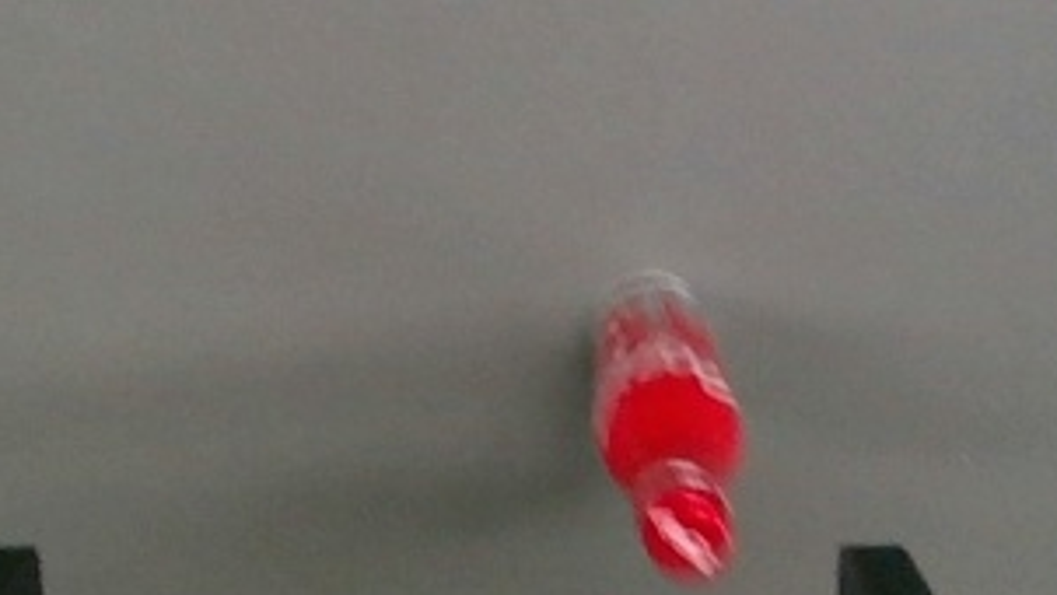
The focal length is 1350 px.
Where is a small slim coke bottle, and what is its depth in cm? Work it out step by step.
Pixel: (670, 421)
Endpoints: (604, 450), (737, 406)
Span in pixels = √((737 - 604)² + (450 - 406)²) = 140 px
True span ≈ 5.0 cm
Distance = focal length · true span / span in pixels = 1350 · 5.0 / 140 = 48.2 cm
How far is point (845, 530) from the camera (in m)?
0.610
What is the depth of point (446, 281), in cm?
59.3
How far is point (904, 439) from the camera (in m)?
0.601
